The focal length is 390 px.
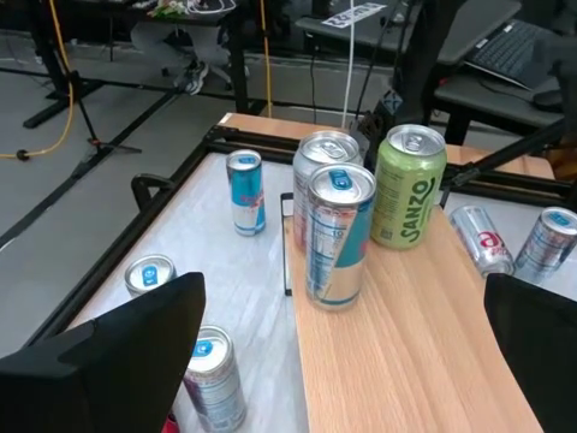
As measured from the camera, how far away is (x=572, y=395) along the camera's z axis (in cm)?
7.2

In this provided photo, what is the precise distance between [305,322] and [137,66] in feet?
11.497

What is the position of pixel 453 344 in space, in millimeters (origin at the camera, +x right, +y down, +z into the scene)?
(148, 114, 338)

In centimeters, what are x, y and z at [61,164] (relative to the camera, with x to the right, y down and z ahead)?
(-130.8, -30.2, 230.0)

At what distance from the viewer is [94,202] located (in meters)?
2.039

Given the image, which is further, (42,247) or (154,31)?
(154,31)

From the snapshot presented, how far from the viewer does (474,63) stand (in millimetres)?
960

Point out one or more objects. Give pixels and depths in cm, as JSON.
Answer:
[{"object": "silver can", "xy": [325, 168], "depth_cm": 30.9}, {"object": "silver-blue can", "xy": [337, 235], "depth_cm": 30.3}, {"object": "green can", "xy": [410, 187], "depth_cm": 36.1}]

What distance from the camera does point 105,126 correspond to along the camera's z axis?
8.566ft

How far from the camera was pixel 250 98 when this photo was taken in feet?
8.998

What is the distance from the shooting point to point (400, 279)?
39.3cm

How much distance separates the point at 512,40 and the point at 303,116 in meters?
1.650

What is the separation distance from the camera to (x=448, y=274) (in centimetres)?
39.6

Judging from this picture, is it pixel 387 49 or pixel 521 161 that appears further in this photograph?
pixel 387 49

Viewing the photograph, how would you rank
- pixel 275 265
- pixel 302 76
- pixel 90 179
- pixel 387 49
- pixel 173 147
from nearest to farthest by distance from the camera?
pixel 275 265 → pixel 387 49 → pixel 90 179 → pixel 173 147 → pixel 302 76

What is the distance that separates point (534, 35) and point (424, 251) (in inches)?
42.53

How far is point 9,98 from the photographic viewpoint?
2927 millimetres

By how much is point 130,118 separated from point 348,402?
275.9 centimetres
